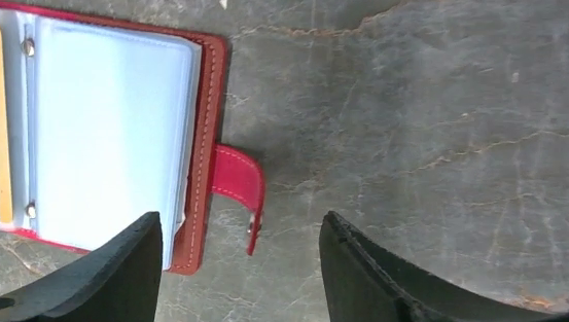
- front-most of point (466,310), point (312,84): Point (466,310)
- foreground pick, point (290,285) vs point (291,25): Point (291,25)
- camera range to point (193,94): 16.8 centimeters
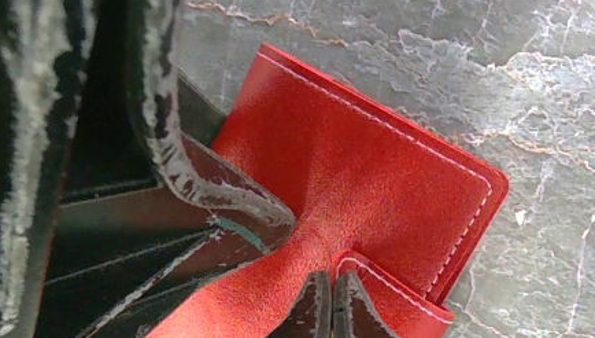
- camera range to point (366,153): 15.1 centimeters
